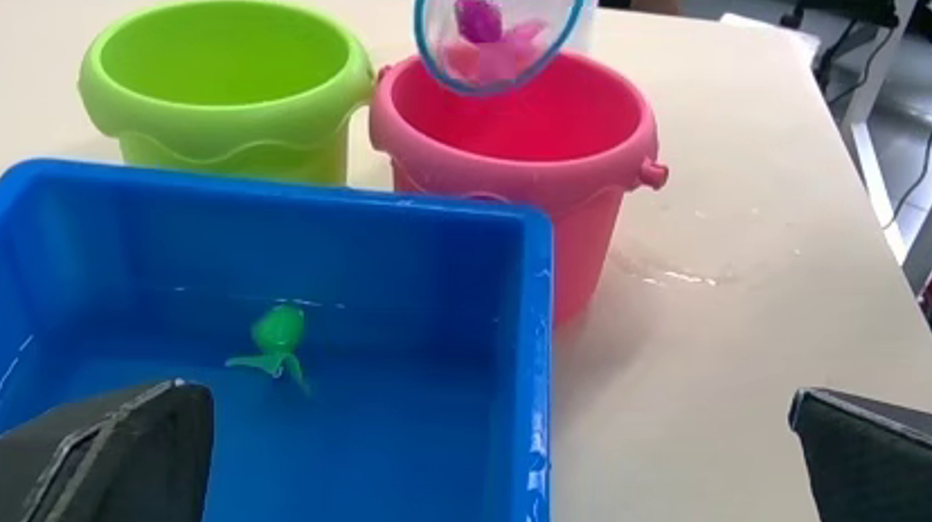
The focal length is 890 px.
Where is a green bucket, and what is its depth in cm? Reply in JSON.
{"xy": [237, 86], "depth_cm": 41.3}
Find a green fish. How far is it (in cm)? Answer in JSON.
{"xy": [278, 334], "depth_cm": 33.1}
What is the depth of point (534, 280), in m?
0.288
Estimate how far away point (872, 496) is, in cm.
8.6
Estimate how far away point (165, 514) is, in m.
0.085
